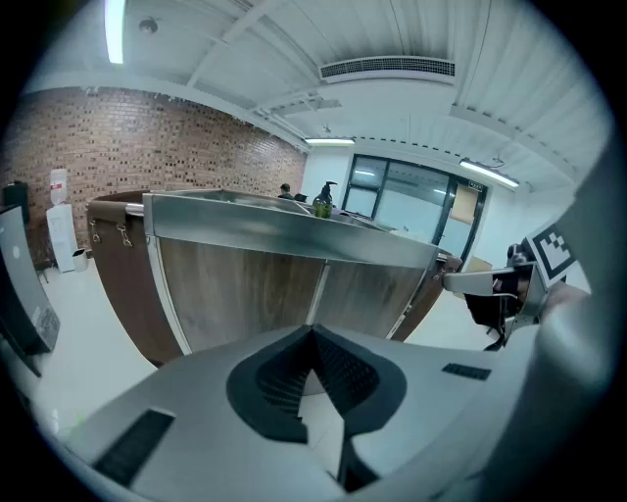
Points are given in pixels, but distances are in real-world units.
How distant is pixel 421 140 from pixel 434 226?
2615 millimetres

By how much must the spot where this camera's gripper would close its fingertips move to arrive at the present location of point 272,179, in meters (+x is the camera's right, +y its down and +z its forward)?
(-1.420, -2.289, 4.305)

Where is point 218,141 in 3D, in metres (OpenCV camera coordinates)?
(-2.381, -2.621, 2.730)

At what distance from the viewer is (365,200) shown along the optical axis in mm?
5092

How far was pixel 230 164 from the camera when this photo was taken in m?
3.210

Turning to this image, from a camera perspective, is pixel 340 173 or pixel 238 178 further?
pixel 340 173

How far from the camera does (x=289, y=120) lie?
3.322 metres

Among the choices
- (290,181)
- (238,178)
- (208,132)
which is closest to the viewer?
(208,132)

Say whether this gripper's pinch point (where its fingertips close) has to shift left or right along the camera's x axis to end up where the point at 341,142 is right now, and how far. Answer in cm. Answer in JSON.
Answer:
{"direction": "right", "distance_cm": 84.0}

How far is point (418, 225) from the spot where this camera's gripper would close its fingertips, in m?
5.373

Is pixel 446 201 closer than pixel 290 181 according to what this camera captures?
Yes

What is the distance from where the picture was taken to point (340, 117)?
2.896 metres

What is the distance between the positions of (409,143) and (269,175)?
4456 millimetres

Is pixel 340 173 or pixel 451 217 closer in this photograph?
pixel 451 217

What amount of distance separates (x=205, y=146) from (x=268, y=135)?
74.70 inches

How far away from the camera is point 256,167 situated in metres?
3.806

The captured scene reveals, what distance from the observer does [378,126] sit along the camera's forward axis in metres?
2.971

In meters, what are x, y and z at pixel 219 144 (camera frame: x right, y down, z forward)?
(-2.367, -2.560, 2.777)

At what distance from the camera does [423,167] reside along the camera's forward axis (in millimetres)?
3740

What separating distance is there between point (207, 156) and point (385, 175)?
5.319 m

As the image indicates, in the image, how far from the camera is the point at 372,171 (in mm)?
4685

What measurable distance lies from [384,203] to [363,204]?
2.464 ft

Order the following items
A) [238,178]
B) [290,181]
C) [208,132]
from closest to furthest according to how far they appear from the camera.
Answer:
[208,132], [238,178], [290,181]

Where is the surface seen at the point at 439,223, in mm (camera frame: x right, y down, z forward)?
(3902, -815, 3837)

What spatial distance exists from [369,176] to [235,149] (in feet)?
14.283

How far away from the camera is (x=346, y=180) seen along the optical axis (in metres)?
5.066
